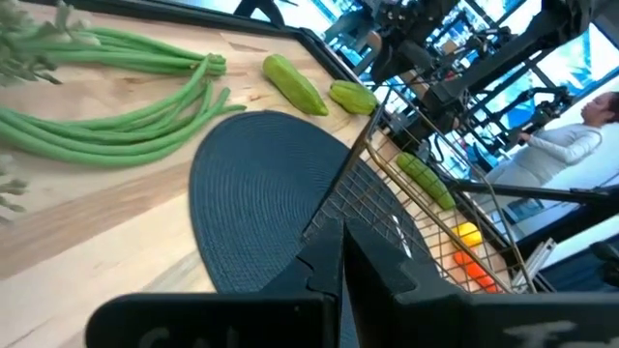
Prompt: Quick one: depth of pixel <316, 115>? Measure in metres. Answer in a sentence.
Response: It's 0.545 m away.

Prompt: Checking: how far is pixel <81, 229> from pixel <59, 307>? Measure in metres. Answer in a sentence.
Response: I get 0.049 m.

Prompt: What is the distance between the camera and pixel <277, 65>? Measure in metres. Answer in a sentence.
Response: It's 0.485 m away.

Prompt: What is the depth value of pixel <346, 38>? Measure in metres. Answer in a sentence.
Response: I'd say 3.527 m.

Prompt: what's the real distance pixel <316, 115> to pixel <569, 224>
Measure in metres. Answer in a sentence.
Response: The distance is about 0.594 m.

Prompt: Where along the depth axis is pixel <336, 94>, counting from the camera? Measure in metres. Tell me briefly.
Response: Roughly 0.644 m.

